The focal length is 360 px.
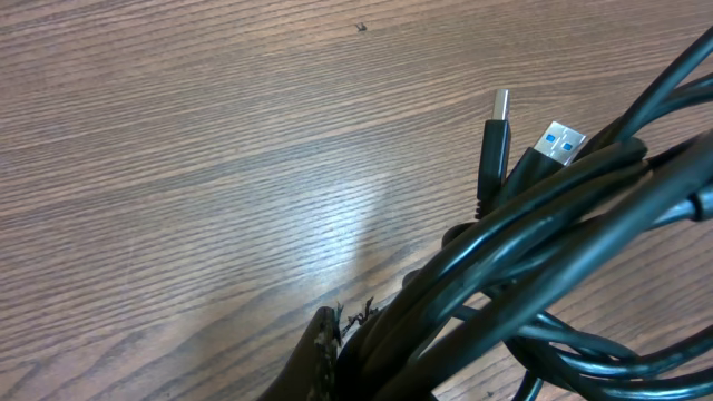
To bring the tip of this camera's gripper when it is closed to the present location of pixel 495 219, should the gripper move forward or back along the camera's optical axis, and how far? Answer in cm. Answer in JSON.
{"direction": "back", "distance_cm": 1.8}

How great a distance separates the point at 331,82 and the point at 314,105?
0.95 inches

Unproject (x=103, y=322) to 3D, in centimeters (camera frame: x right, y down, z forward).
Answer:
(-15.2, 7.2, 21.3)

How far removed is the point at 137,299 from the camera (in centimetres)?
22.0

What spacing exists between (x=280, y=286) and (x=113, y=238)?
109 millimetres

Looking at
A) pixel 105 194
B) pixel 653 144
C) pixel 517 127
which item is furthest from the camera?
pixel 653 144

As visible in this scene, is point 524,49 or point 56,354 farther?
point 524,49

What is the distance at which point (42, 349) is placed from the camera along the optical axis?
0.672 ft

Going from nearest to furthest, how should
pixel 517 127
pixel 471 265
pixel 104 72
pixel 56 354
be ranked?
1. pixel 471 265
2. pixel 56 354
3. pixel 104 72
4. pixel 517 127

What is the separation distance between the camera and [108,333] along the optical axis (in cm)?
21.2

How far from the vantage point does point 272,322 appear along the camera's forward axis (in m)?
0.23

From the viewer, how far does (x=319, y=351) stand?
69 mm

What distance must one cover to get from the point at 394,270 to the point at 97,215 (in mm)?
197

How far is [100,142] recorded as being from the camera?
0.789 feet

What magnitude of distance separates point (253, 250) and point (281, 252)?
0.72 inches

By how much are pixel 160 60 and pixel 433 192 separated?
0.22 m

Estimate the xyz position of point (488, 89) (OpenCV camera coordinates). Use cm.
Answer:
(11.2, -9.5, 30.8)

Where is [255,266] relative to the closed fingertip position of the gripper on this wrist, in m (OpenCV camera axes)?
(-0.066, 0.009, 0.142)

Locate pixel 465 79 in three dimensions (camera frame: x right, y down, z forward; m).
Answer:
(0.091, -0.103, 0.307)

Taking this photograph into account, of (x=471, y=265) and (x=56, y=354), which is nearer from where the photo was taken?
(x=471, y=265)

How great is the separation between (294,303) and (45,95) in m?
0.22

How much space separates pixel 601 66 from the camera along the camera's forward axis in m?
0.34

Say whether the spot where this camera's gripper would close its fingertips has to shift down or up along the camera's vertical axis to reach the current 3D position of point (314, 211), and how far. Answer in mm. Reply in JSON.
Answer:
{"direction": "up", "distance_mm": 27}

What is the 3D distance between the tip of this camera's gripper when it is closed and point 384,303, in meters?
0.15

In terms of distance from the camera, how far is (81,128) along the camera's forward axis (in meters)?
0.24

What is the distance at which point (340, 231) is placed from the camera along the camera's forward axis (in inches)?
9.96

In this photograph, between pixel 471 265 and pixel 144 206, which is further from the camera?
pixel 144 206
